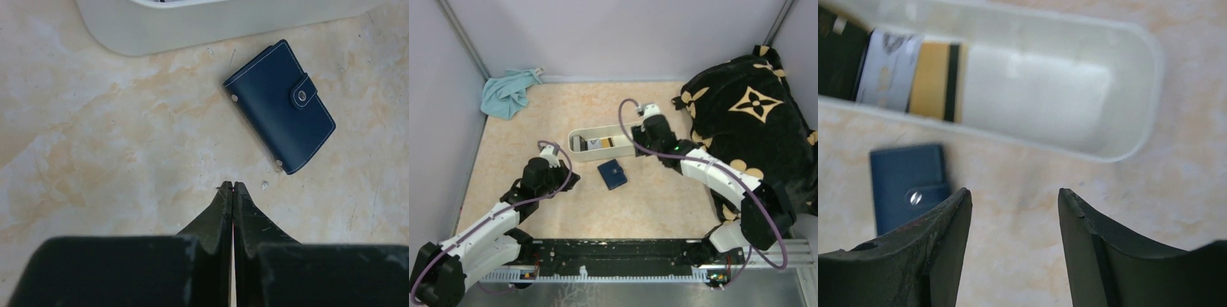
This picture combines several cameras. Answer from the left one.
1. Do you think the card holder at pixel x=279, y=106 or the table at pixel x=86, y=160 is closer to the camera?
It looks like the table is nearer.
2. How far back from the lens is the spot at x=160, y=24? Round it.
The spot at x=160, y=24 sits about 9in away.
3. how far the card holder at pixel x=279, y=106 from the spot at x=64, y=13
Round it.
That's roughly 7in.
4. farther from camera: the spot at x=185, y=248 than the spot at x=66, y=124? Answer yes or no.
no
